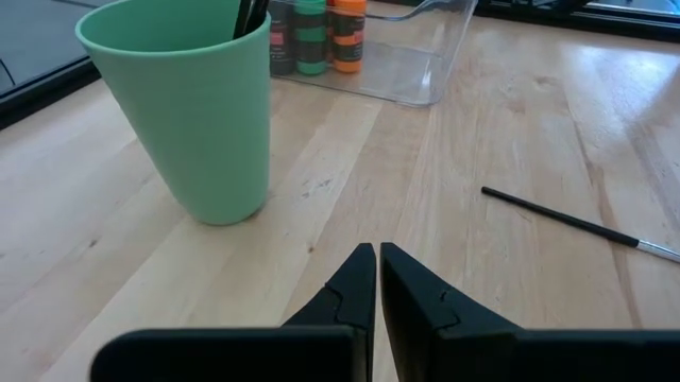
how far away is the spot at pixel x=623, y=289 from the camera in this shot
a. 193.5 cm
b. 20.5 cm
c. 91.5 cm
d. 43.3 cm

b

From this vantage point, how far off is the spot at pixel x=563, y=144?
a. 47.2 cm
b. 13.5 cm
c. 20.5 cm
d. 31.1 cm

d

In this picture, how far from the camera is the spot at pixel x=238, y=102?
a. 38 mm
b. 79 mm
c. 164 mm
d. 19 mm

c

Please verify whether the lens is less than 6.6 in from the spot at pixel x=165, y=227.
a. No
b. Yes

a

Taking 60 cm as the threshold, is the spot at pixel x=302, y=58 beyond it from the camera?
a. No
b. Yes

a

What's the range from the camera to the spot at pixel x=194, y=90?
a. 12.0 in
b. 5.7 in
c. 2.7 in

b

